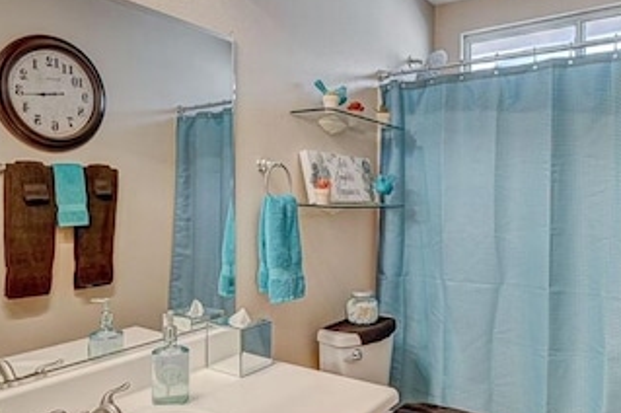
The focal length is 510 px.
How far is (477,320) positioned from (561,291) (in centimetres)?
36

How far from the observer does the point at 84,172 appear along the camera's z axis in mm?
1200

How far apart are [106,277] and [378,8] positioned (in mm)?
1845

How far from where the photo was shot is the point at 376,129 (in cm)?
252

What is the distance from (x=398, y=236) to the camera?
2.47 m

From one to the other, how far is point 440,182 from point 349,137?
0.47 m

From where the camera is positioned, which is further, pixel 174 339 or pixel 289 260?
pixel 289 260

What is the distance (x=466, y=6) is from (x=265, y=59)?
1.59m

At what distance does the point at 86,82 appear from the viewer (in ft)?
3.94

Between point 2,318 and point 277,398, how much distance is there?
64 centimetres

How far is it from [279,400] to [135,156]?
0.71 metres

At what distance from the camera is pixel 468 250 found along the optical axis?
2.28 metres

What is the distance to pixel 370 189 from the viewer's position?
2.39 metres

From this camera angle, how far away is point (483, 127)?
7.39 feet

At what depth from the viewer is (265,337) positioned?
4.99ft

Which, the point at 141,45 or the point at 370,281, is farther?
the point at 370,281

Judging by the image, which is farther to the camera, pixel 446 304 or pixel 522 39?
pixel 522 39

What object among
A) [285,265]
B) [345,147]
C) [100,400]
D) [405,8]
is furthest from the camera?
[405,8]

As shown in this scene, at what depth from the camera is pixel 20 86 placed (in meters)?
1.07

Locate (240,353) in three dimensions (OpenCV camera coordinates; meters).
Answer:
(-0.20, 0.42, 1.46)

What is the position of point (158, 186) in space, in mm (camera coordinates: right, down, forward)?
(-416, -57, 1379)

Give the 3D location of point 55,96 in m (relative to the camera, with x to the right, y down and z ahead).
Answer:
(-0.58, -0.25, 1.14)

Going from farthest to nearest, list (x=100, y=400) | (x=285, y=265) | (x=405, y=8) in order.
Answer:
(x=405, y=8)
(x=285, y=265)
(x=100, y=400)
